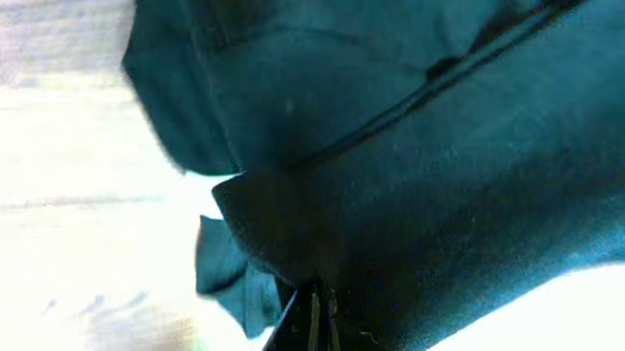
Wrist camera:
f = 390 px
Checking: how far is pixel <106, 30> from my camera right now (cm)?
Its depth is about 17.1 centimeters.
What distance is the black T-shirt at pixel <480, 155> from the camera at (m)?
About 0.207 meters.
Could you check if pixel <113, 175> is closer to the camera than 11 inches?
Yes
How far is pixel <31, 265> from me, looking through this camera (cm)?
Approximately 25.7 centimeters.
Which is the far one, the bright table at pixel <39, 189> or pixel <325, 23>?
My answer is the bright table at pixel <39, 189>.
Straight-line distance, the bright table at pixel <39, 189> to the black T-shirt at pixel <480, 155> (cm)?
The distance is about 24.5 centimeters.
